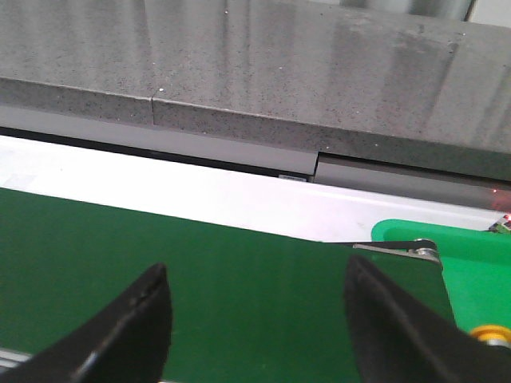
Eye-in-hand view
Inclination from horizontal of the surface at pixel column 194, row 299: 0 deg
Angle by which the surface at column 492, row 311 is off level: 2 deg
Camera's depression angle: 39 deg
